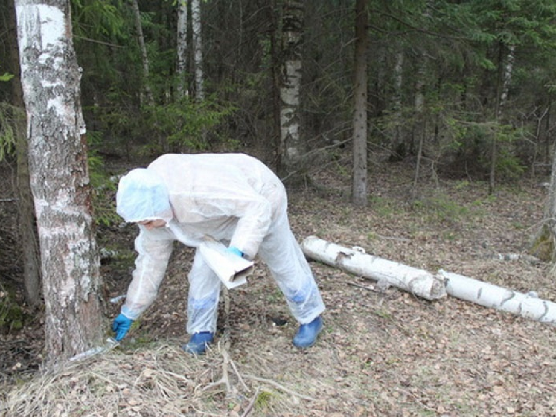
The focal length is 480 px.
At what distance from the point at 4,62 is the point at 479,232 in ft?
24.5

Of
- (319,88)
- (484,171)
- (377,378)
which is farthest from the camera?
(484,171)

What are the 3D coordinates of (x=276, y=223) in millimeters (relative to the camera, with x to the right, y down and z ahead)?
(-13, 120, 3784)

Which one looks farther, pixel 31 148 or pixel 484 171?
pixel 484 171

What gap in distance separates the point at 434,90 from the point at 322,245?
577 centimetres

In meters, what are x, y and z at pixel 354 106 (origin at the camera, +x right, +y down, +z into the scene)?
(1.35, -1.80, 8.58)

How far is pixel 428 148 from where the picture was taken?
1202cm

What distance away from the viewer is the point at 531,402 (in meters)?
3.68

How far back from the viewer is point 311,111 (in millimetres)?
9096

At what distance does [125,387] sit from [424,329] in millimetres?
2781

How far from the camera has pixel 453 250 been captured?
7.15 metres

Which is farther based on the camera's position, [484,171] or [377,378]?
[484,171]

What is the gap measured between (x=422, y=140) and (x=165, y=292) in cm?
601

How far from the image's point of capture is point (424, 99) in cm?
1038

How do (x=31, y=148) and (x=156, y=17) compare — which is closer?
(x=31, y=148)

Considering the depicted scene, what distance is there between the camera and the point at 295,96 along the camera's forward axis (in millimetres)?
8870

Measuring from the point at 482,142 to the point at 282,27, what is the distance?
21.6 feet

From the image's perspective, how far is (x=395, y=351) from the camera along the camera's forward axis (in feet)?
13.9

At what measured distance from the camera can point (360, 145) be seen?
8781 millimetres

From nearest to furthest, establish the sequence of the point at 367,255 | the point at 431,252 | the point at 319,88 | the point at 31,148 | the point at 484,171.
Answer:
the point at 31,148
the point at 367,255
the point at 431,252
the point at 319,88
the point at 484,171

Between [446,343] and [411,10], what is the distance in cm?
713

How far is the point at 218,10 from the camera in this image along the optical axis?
1099cm

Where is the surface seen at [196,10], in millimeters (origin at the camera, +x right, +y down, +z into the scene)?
(-1699, -4106, 9993)
